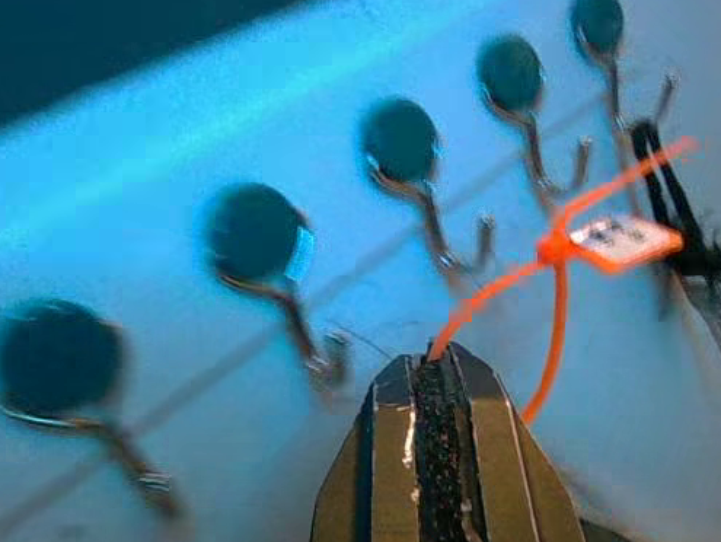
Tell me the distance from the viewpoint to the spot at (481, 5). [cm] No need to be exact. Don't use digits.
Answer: fifteen centimetres
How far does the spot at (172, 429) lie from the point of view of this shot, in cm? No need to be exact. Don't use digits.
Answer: twelve centimetres
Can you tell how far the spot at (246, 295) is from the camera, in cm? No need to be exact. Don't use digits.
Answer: twelve centimetres
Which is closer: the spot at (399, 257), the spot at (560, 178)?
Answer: the spot at (399, 257)
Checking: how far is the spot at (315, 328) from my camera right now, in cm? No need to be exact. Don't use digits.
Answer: thirteen centimetres
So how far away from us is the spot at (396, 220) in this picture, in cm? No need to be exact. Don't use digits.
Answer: fourteen centimetres
